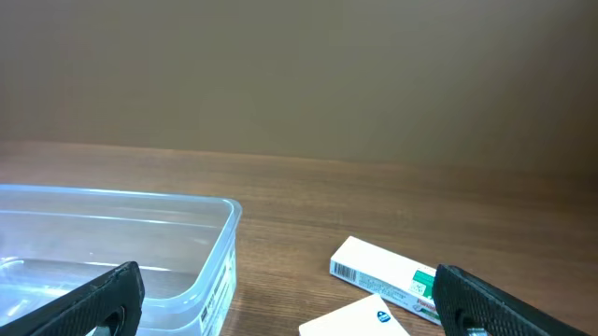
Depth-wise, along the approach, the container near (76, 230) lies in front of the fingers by 19.8 centimetres.
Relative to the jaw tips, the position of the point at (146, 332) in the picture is lower.
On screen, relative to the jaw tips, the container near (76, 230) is higher.
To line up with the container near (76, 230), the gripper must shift left.
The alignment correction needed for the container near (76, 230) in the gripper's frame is 24.3 centimetres left and 12.9 centimetres down.
